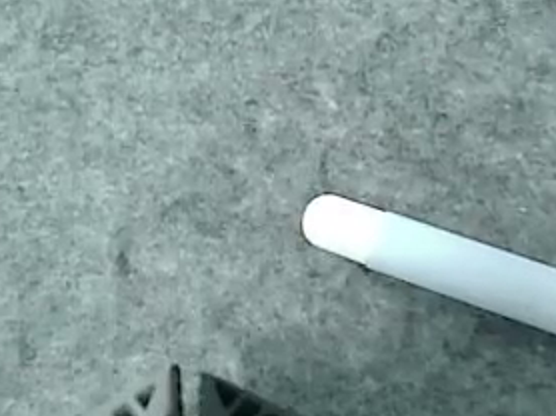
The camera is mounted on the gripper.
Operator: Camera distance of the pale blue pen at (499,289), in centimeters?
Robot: approx. 17.6 cm
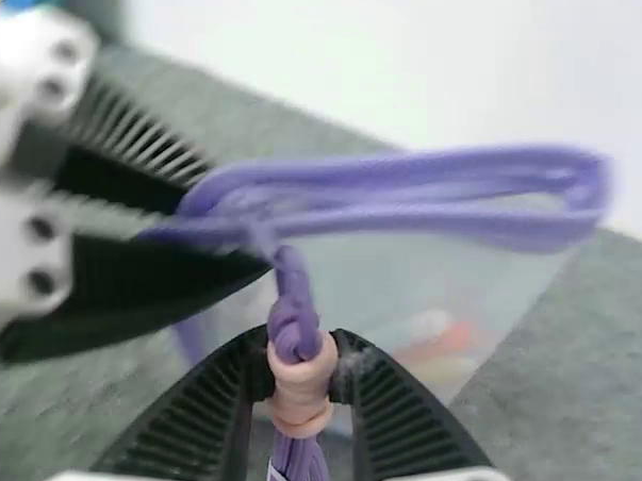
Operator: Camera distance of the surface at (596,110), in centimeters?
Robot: approx. 45.1 cm
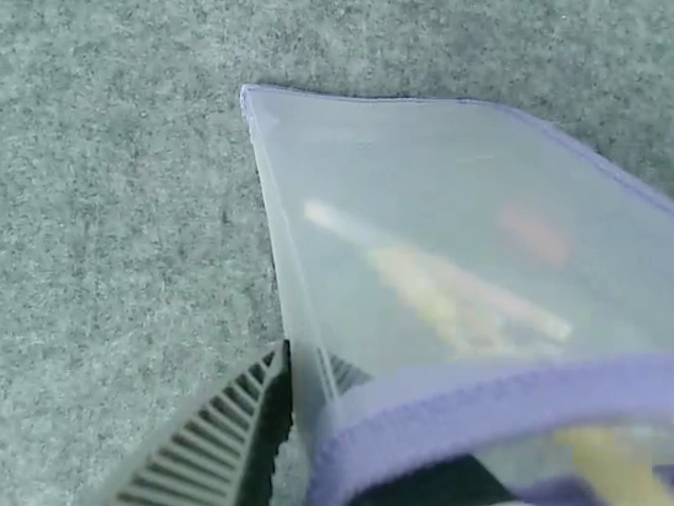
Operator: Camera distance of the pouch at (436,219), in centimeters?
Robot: approx. 19.4 cm
